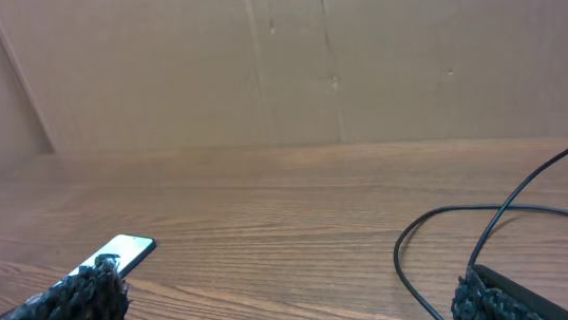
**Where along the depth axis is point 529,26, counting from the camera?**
Approximately 18.4 in

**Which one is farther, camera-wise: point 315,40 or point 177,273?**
Point 315,40

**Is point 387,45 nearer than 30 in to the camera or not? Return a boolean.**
True

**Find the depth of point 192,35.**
Approximately 26.6 in

